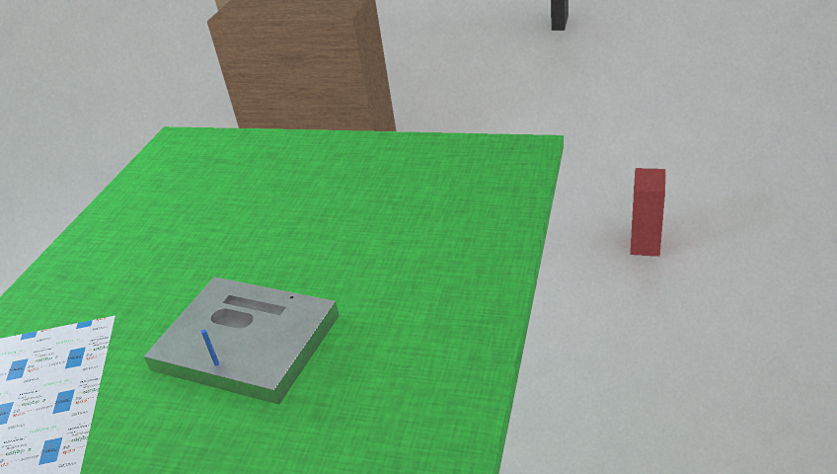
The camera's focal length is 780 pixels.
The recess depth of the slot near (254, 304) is 1.0 cm.
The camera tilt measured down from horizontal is 37 deg.
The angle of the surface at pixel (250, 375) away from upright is 90 deg.
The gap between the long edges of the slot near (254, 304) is 1.7 cm.
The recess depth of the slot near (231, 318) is 1.5 cm.
